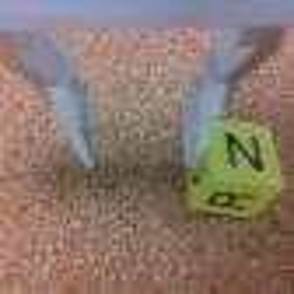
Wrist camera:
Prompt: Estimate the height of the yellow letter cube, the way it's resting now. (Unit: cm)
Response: 4.1

